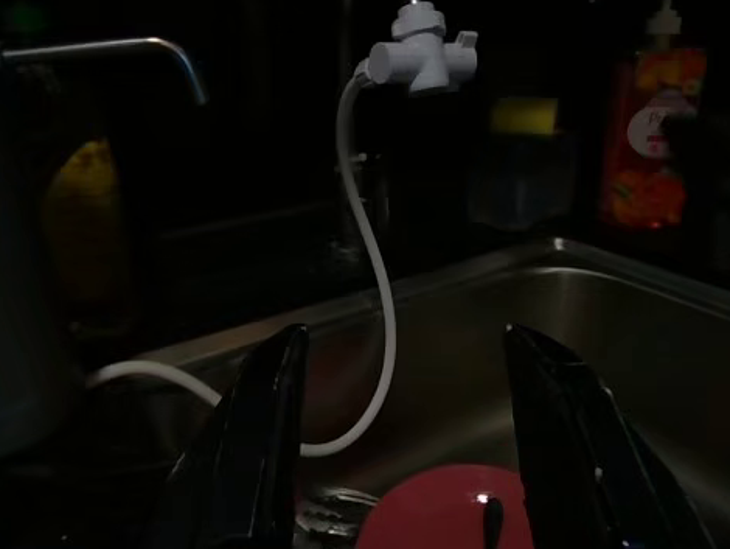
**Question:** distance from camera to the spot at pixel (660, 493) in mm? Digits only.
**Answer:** 70

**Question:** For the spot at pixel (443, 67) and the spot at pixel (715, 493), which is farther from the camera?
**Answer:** spot at pixel (715, 493)

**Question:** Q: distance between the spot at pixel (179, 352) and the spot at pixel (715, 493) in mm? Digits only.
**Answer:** 538

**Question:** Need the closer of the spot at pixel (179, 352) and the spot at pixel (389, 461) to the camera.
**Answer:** spot at pixel (179, 352)

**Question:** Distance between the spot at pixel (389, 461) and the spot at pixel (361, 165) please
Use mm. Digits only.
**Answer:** 309

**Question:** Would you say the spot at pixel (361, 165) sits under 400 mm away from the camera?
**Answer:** no

